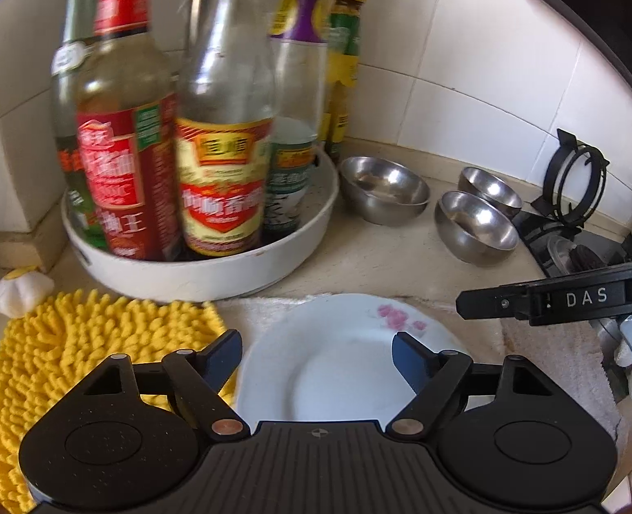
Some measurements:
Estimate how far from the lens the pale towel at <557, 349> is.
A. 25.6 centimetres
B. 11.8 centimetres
A
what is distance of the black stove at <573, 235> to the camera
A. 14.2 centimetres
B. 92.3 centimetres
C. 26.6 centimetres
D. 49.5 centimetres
D
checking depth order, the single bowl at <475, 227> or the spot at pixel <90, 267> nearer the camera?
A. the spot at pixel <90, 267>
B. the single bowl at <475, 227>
A
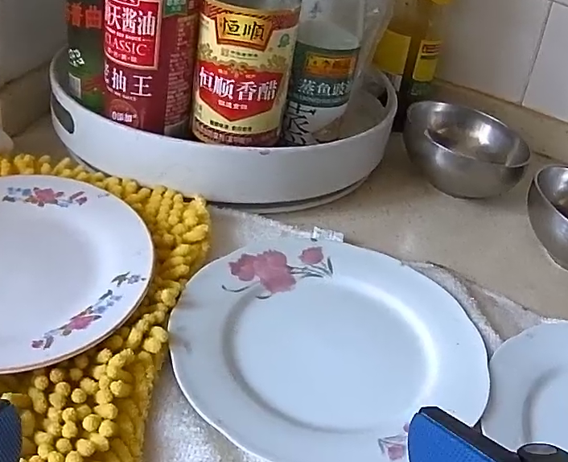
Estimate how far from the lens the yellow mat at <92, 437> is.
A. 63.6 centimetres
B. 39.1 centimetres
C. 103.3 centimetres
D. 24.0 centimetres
D
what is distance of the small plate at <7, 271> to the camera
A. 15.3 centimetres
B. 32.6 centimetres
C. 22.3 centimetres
B
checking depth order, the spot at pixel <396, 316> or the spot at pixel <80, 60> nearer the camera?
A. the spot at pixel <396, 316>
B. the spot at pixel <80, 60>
A
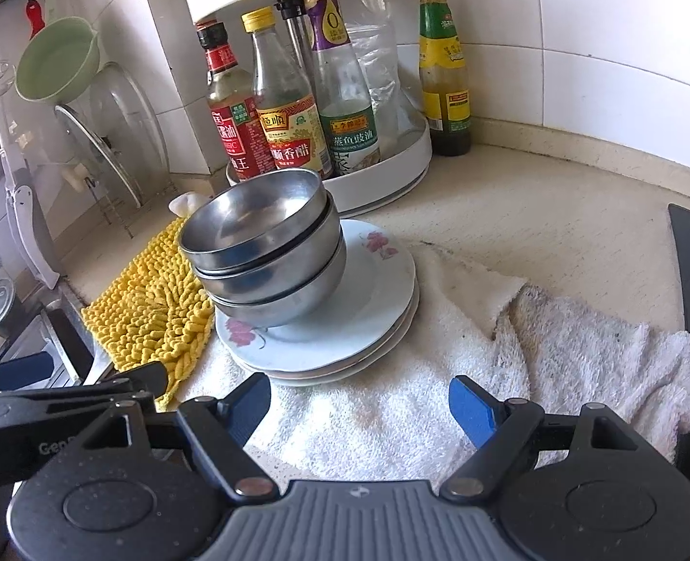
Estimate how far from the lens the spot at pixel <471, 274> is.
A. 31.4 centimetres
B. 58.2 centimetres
A
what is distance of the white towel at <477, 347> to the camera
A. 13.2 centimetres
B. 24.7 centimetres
B
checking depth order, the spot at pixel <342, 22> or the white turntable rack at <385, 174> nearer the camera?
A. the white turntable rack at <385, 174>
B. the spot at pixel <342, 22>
B
